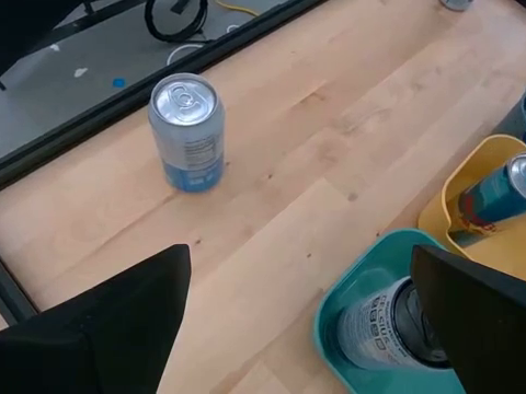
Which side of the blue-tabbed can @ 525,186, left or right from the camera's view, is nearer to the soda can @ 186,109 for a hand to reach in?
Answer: left
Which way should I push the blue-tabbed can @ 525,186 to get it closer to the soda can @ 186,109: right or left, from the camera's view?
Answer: left
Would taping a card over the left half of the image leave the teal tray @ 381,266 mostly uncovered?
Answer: yes
